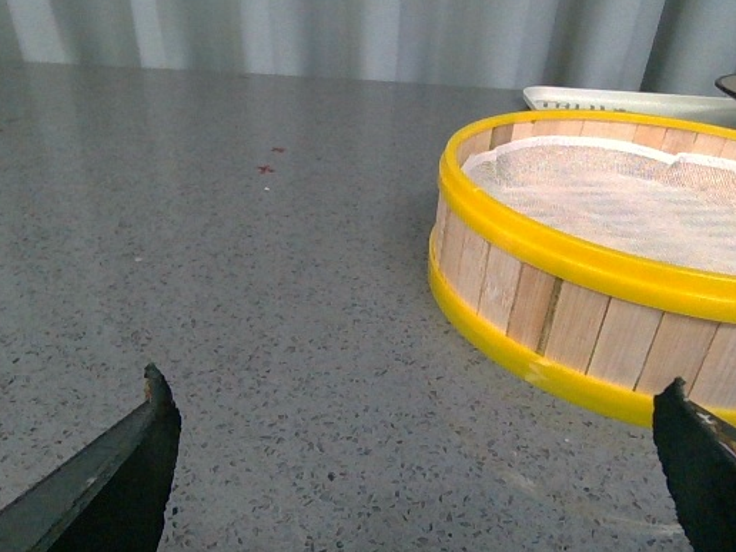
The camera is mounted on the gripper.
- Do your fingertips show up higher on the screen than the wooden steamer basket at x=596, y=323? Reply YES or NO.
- NO
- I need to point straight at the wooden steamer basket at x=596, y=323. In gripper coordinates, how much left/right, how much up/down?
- 78 mm right, 44 mm down
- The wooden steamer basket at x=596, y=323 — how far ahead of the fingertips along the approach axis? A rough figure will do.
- 97 mm
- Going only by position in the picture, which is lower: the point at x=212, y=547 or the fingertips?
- the point at x=212, y=547
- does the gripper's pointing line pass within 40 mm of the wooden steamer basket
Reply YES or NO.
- NO
